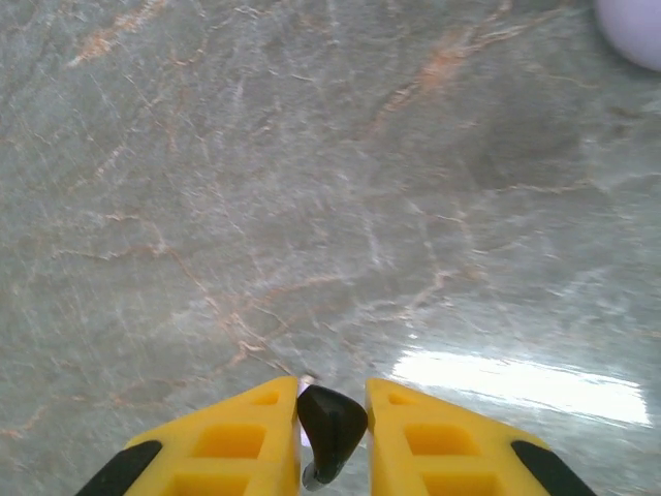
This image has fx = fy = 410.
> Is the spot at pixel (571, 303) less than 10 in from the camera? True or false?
True.
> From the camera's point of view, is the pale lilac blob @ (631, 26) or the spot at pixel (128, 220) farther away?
spot at pixel (128, 220)
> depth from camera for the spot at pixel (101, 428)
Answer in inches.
10.9
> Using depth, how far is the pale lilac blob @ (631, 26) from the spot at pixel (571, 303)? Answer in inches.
3.2
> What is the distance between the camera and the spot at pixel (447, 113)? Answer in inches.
5.3
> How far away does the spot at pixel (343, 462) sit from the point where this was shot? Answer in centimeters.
8.9
